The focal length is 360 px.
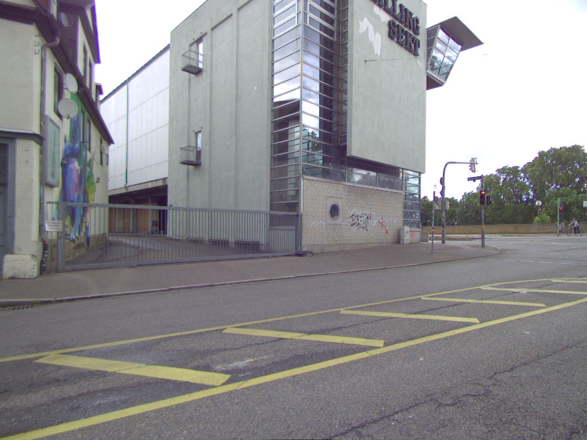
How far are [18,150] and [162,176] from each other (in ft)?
75.2

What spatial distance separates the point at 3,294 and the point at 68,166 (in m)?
7.88

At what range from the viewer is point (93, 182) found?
19.4 metres

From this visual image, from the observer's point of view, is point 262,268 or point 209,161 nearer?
point 262,268

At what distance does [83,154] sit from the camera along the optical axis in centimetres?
1679

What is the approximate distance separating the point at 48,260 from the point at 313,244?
1102cm

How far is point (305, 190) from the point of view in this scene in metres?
17.9

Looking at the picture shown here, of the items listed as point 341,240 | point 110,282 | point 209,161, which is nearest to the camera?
point 110,282

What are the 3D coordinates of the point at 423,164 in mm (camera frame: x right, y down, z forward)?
(8743, -3562, 24006)

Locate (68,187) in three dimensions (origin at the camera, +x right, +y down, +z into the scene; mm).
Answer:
(-8536, -1190, 13913)

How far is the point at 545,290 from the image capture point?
24.6ft

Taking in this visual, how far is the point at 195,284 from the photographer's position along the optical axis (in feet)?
30.5

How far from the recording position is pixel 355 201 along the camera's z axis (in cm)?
2066

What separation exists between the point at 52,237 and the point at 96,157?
34.3 ft

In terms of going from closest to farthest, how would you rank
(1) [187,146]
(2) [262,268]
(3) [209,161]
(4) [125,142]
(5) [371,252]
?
(2) [262,268]
(5) [371,252]
(3) [209,161]
(1) [187,146]
(4) [125,142]

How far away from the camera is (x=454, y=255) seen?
15675 millimetres

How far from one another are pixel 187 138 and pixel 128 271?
17152 mm

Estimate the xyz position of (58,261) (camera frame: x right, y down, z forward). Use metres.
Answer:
(-6.81, 1.16, 10.65)

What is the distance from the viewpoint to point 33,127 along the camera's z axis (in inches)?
392

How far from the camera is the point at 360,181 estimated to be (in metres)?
20.9

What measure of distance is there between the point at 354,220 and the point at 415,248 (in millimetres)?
3782

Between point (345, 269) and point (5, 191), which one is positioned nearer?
point (5, 191)

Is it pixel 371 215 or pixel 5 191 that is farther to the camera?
pixel 371 215
